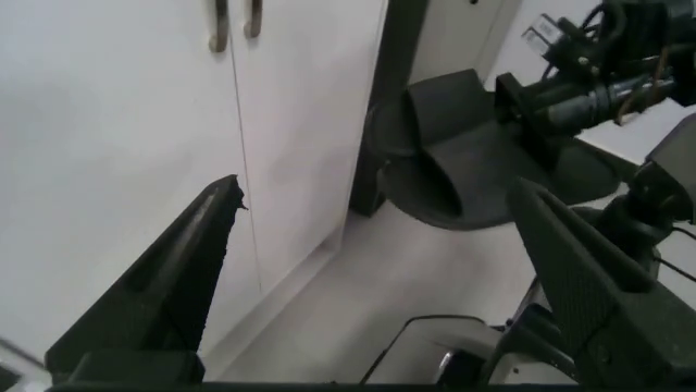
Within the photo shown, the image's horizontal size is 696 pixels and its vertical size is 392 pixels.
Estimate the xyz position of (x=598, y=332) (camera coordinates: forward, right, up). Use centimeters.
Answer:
(7.8, 5.7, -3.0)

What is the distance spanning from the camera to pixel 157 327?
0.236ft

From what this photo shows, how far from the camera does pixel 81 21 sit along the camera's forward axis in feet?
0.833

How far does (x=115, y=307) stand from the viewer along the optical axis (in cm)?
7.3

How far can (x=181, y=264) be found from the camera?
85mm

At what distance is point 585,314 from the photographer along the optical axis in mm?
83

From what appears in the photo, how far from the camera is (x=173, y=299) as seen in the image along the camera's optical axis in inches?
3.10

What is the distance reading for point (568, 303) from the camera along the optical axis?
91 mm

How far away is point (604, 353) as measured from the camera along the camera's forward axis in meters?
0.077

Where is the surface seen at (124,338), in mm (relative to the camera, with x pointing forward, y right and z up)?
(67, -42, -26)

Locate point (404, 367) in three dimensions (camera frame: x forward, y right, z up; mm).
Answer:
(584, 96, -278)

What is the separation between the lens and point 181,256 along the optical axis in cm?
8.7
